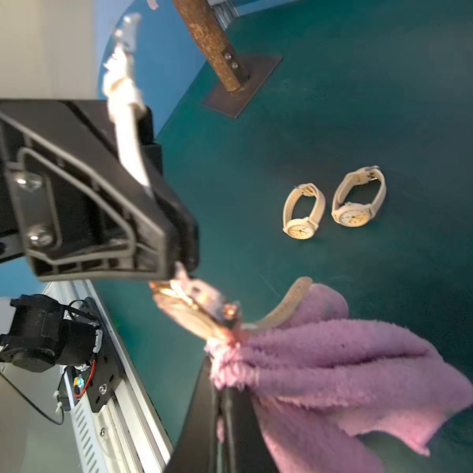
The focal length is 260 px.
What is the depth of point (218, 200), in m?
0.461
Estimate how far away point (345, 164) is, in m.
0.349
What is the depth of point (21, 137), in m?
0.094
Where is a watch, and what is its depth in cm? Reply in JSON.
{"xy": [352, 214], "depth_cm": 28.8}
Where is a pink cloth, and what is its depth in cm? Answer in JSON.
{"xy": [339, 378], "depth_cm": 9.6}
